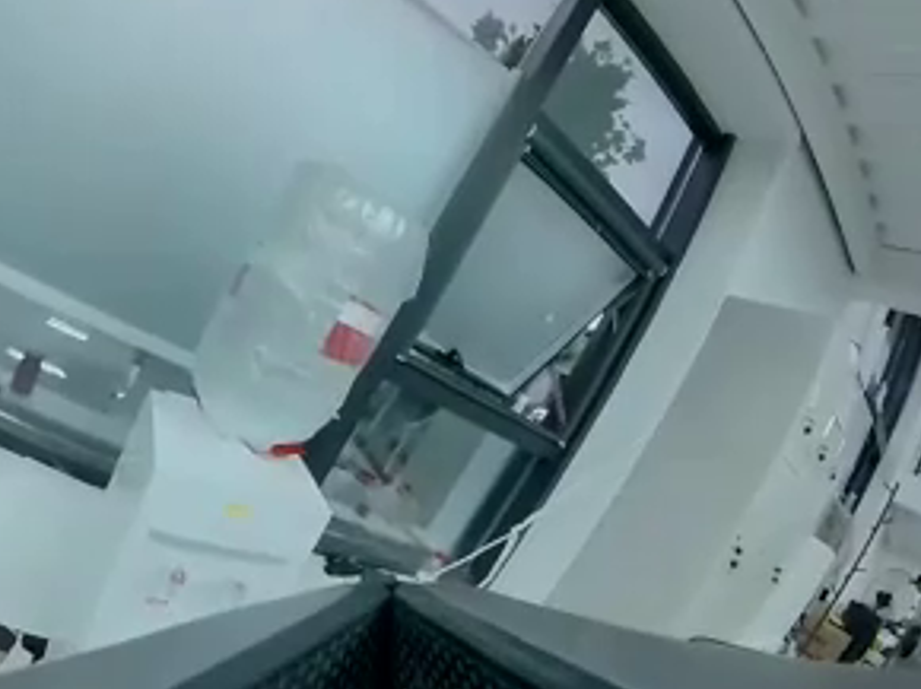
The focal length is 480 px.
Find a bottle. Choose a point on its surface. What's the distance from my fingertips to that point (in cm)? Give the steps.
Where the fingertips would meet: at (430, 563), depth ≈ 11.0 cm
Bottle: at (303, 315), depth ≈ 67.0 cm
Ahead = object depth − fingertip depth = 67.0 − 11.0 = 56.0 cm
Right of the fingertips ≈ -14.1 cm
Down from the fingertips ≈ -9.3 cm
Distance = √(ahead² + right² + down²) = √(56.0² + (-14.1)² + (-9.3)²) = 58.5 cm
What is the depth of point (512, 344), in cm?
174.2
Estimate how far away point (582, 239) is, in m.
1.67
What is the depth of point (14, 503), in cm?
88.9
